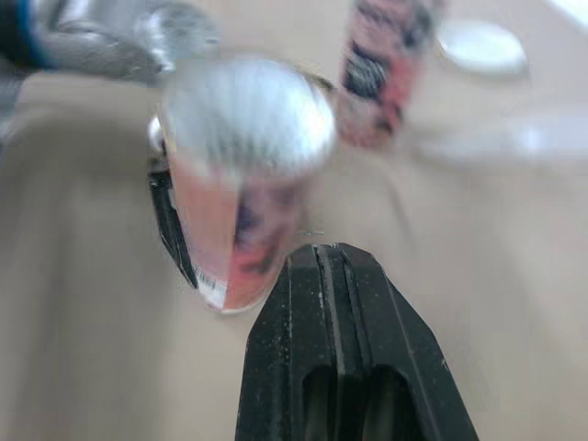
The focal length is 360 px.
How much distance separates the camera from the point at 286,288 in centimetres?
7.1

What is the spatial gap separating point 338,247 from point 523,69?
1.661ft

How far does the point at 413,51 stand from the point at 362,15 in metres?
0.05

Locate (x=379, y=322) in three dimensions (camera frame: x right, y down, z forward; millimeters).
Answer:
(15, 18, 63)

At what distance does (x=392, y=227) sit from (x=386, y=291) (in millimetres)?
234

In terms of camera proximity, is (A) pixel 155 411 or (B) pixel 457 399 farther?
(A) pixel 155 411

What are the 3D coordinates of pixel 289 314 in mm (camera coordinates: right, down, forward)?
(-1, 17, 65)

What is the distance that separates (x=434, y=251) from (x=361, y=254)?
0.23 m

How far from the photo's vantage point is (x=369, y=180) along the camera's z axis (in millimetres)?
324

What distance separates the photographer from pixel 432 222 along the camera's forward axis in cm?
30.2

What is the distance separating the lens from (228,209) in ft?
0.45

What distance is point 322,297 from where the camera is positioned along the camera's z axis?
67mm

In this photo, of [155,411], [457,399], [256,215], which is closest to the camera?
[457,399]

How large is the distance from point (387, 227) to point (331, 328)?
0.24 metres

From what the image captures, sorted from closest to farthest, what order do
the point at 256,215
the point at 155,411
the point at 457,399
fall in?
1. the point at 457,399
2. the point at 256,215
3. the point at 155,411

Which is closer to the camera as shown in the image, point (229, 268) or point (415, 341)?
point (415, 341)

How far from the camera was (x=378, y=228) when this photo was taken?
29.4cm

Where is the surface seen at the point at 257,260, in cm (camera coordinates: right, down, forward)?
(-1.8, 1.9, 17.1)

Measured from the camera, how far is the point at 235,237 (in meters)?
0.15

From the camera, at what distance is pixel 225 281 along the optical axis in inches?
7.50

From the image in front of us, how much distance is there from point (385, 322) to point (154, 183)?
19.2cm

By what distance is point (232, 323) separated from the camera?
234 millimetres

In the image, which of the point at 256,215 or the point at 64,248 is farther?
the point at 64,248
